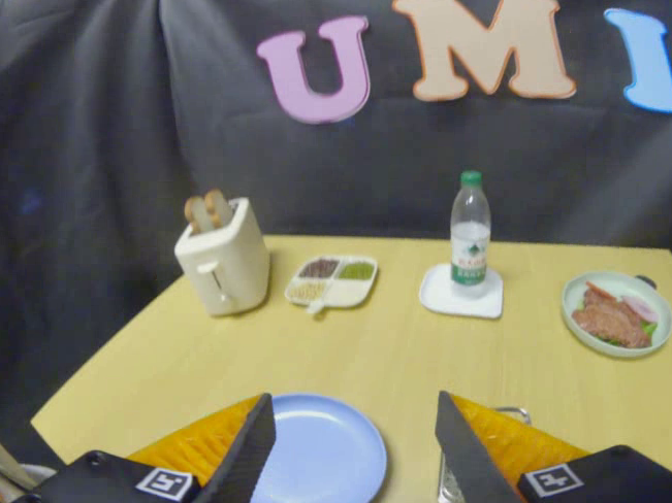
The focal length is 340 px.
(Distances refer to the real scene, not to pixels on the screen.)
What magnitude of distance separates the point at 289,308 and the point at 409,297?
0.214m

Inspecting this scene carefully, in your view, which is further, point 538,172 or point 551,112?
point 538,172

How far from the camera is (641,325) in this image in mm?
326

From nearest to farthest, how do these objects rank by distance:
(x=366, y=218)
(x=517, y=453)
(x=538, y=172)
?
(x=517, y=453) < (x=538, y=172) < (x=366, y=218)

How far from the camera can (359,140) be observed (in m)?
0.714

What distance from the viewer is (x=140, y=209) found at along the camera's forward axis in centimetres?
91.7

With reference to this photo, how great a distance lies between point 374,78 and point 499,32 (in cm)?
28.7

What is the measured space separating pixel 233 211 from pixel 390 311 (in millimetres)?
394

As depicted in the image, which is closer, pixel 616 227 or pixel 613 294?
pixel 613 294

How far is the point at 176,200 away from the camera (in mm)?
991

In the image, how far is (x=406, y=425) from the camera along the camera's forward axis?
13.73 inches

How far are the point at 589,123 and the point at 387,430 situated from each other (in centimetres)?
70.3

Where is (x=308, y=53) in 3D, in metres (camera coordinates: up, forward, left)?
(0.513, 0.634, 0.073)

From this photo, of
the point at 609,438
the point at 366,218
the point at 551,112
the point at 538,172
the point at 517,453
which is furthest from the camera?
the point at 366,218

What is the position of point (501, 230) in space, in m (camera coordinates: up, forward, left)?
(0.058, 0.686, -0.364)

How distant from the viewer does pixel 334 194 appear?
81.7 cm

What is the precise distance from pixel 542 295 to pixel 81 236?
1.129m

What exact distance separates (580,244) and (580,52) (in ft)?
1.598

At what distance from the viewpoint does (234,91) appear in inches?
29.80

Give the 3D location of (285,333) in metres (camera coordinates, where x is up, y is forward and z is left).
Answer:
(-0.154, 0.540, 0.085)

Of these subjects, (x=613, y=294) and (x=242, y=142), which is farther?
(x=242, y=142)

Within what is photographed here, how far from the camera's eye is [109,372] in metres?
0.507

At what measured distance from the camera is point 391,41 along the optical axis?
1.821ft
